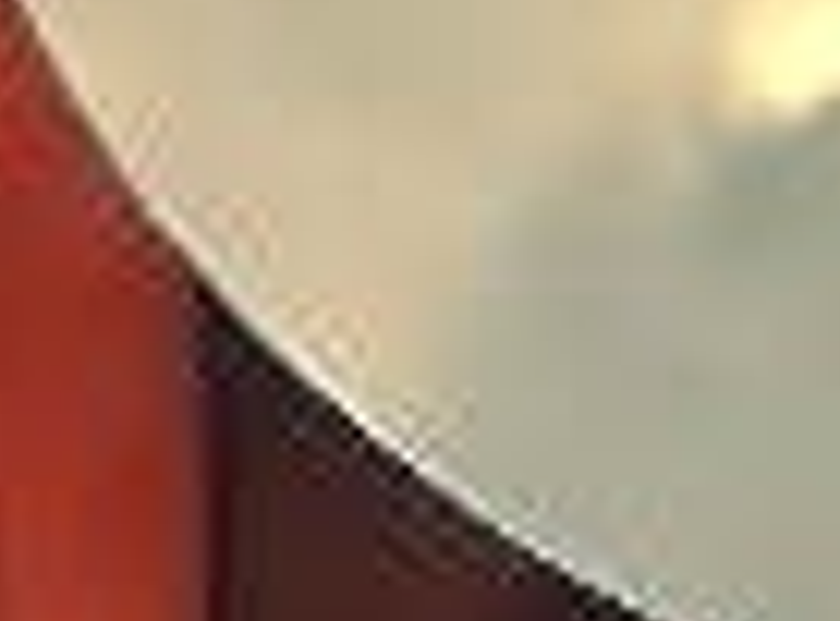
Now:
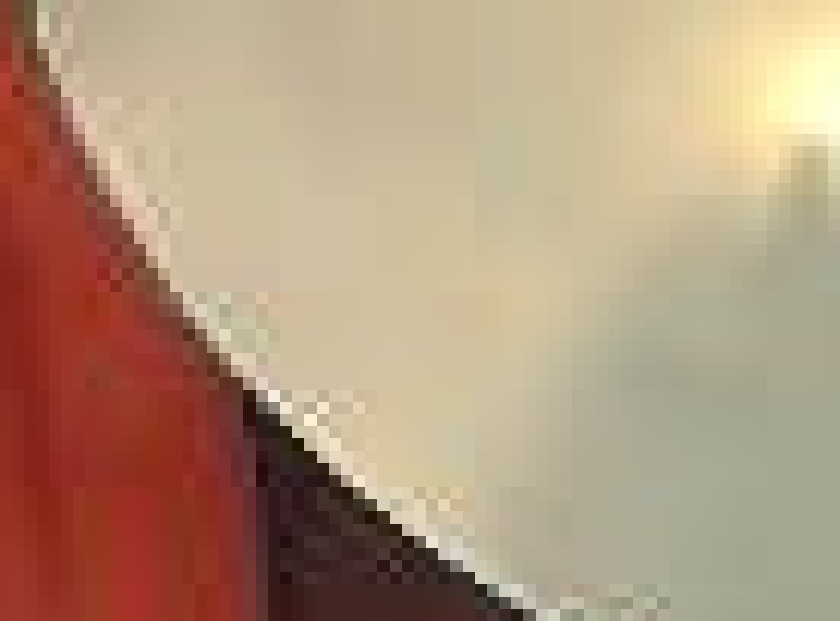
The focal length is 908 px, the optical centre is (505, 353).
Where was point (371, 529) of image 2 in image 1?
[321, 432]
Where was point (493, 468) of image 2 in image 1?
[449, 342]
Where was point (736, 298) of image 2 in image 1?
[773, 143]
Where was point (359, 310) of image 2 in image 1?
[297, 137]
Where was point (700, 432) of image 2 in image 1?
[715, 309]
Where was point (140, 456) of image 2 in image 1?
[77, 353]
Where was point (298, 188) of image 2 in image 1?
out of view
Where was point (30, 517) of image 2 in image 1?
out of view
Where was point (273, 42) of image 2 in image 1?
out of view
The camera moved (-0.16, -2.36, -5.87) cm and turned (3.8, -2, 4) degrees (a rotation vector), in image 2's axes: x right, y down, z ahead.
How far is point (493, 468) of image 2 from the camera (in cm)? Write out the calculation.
Match in image 1: (449, 342)
Lens distortion: small
Corrected for the turn = (449, 342) rotated by (-3.8, 2, -4) degrees = (482, 405)
Parallax in y = 405 - 468 = -63 px
Pixels from centre = 405 - 353 = 52 px
Depth = (focal length * move down - pixels from centre * move ahead) / parallax = (908 * (-2.36) - 52 * (-5.87)) / (-63) = (-2142.88 - (-305.24)) / (-63) = -1837.64 / (-63) = 29.2 cm
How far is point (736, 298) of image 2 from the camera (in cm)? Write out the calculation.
Match in image 1: (773, 143)
Lens distortion: too large to triangulate
Depth by eye ~ 26.3 cm
